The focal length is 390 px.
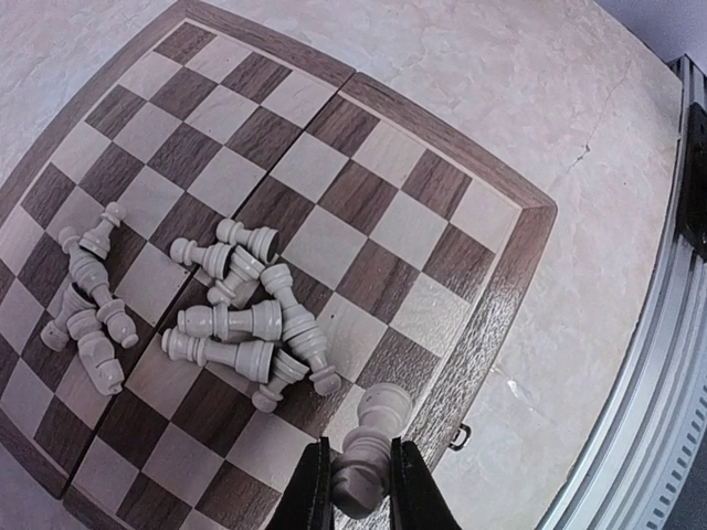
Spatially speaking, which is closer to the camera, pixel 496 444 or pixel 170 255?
pixel 170 255

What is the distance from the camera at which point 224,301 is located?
154mm

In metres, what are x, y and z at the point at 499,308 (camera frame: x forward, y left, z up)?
(0.187, -0.073, -0.021)

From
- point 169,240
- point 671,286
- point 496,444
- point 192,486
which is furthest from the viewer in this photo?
point 671,286

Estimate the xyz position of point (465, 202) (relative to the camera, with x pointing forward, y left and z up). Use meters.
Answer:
(0.197, -0.058, 0.033)

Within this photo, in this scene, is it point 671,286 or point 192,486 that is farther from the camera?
point 671,286

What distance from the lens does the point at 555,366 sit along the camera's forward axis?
21.0cm

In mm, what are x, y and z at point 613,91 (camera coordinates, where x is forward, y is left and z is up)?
(280, -239, 161)

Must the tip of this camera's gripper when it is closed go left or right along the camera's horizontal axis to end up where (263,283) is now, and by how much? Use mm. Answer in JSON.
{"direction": "left", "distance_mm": 40}

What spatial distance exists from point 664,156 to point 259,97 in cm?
34.8

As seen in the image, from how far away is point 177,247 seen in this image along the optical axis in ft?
0.521

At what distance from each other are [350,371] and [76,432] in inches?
5.46

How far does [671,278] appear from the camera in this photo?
0.240m

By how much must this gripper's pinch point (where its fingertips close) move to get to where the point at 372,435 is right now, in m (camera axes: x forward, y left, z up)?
(0.000, -0.003, 0.007)

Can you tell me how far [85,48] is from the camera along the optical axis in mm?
218

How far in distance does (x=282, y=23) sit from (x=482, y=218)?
197mm

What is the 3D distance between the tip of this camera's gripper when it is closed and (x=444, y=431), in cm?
9.0

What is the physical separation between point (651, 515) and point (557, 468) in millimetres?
121

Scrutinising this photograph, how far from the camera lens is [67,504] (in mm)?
132

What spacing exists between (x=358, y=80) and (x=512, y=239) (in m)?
0.123

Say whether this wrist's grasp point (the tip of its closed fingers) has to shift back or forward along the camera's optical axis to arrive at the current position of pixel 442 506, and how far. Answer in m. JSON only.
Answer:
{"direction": "back", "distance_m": 0.032}

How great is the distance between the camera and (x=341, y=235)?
18.3 centimetres

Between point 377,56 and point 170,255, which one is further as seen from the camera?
point 377,56

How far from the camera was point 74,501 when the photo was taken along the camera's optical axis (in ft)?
0.436

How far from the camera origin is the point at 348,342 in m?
0.173

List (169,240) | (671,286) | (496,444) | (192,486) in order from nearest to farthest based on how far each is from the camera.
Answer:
(192,486)
(169,240)
(496,444)
(671,286)

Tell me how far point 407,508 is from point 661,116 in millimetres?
421
